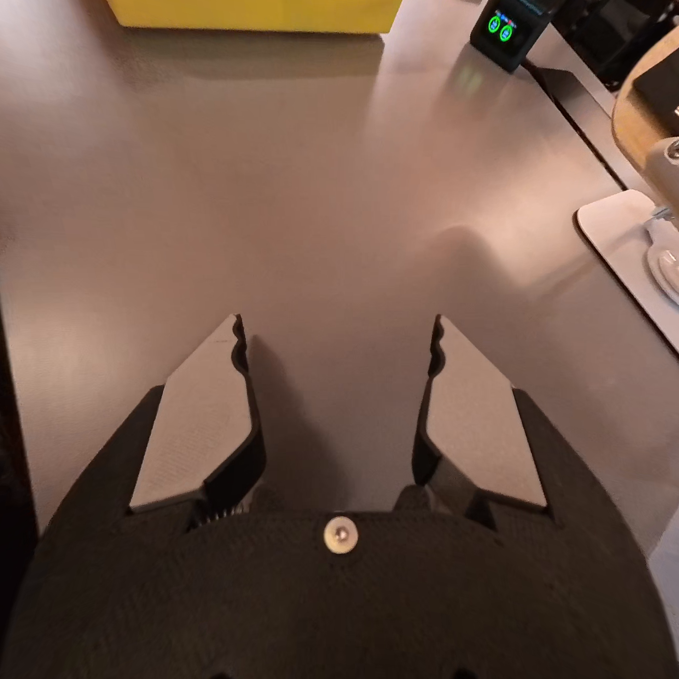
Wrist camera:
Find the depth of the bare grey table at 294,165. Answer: 0.217 m.
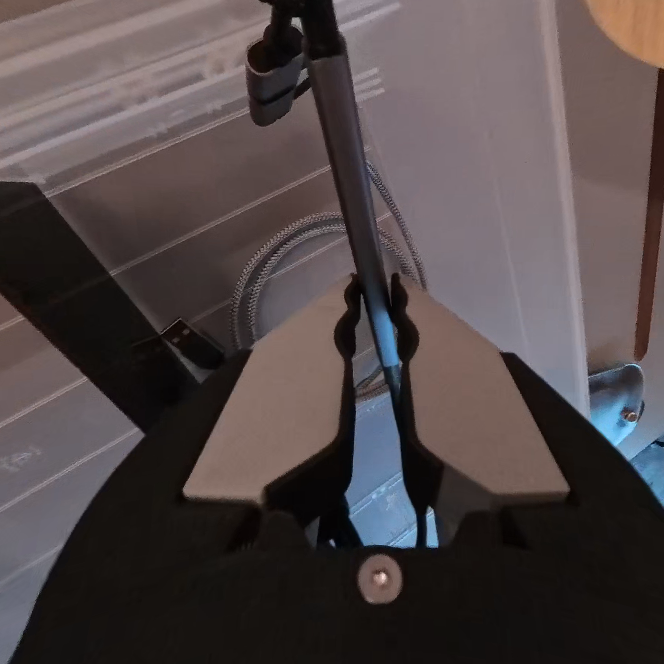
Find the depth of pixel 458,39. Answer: 0.109 m.
